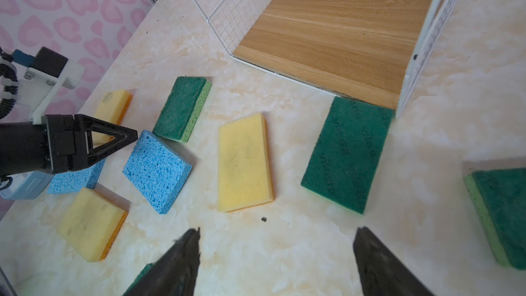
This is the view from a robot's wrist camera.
<question>After a left-right flip of the image, is the blue sponge located at x=156, y=169 to the left or right of the yellow sponge located at x=244, y=185? Return JSON.</question>
<answer>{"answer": "right"}</answer>
<question>Printed on a clear overhead transparency and flipped over, which side of the blue sponge located at x=156, y=169 would the yellow sponge located at x=244, y=185 show up on, right or left? Return JSON.</question>
<answer>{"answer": "left"}</answer>
